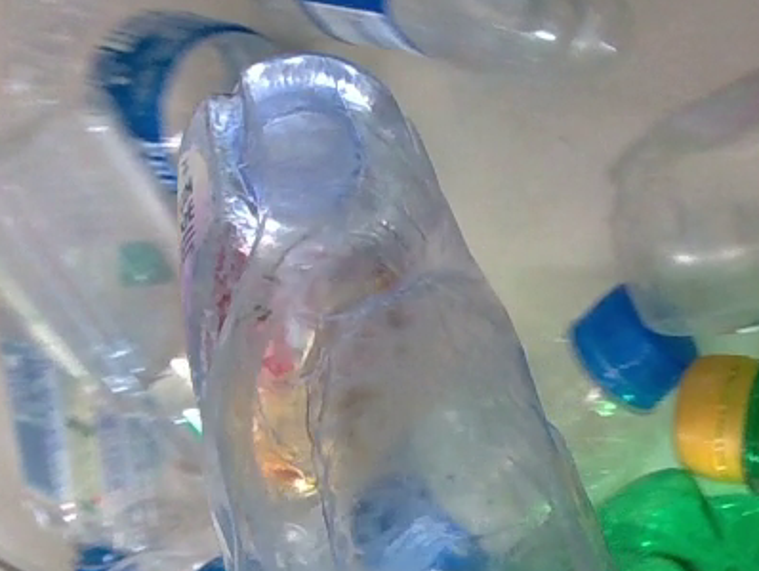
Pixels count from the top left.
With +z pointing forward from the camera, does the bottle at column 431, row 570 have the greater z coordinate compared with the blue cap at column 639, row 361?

No

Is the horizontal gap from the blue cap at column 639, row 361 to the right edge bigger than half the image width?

No

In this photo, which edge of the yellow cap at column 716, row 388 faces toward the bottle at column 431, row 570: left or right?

Left

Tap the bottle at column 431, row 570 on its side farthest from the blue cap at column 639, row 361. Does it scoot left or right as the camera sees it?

Right

